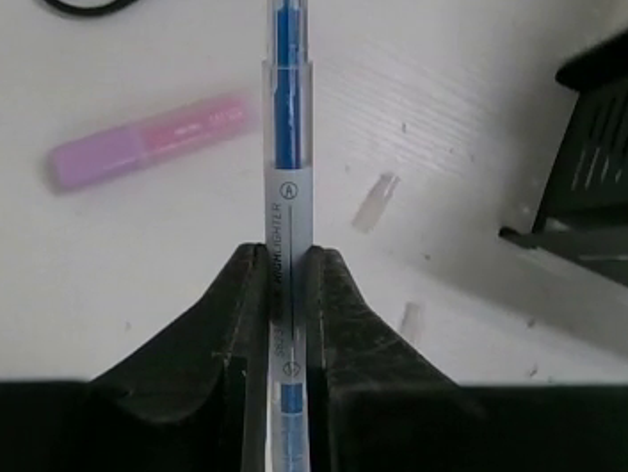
- Need to know if pixel column 242, row 357 is further from the camera than pixel column 166, row 27.
- no
- I want to know how far pixel column 203, row 50 is from pixel column 328, row 143. I need it in cm.
- 8.4 cm
- Need depth of pixel column 328, row 143 from the camera. I need it in cm.
- 38.2 cm
- What is the Euclidean distance between pixel column 242, row 357 and pixel column 166, row 27? I need it in cm.
- 31.8 cm
